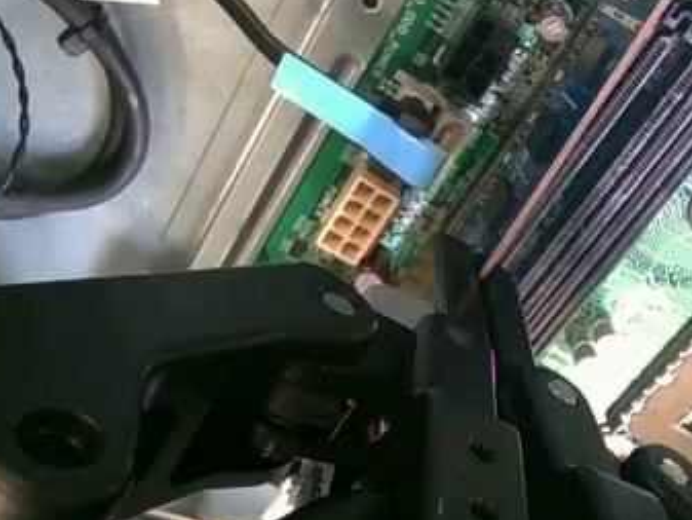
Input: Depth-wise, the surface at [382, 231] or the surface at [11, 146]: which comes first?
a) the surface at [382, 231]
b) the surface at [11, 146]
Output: a) the surface at [382, 231]
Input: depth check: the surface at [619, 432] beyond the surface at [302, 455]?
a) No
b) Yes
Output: b) Yes
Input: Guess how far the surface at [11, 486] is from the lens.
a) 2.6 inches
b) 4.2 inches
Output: a) 2.6 inches
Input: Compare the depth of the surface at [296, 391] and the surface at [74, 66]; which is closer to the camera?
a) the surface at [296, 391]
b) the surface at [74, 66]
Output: a) the surface at [296, 391]
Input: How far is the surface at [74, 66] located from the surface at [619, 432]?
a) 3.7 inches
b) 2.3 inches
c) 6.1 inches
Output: c) 6.1 inches
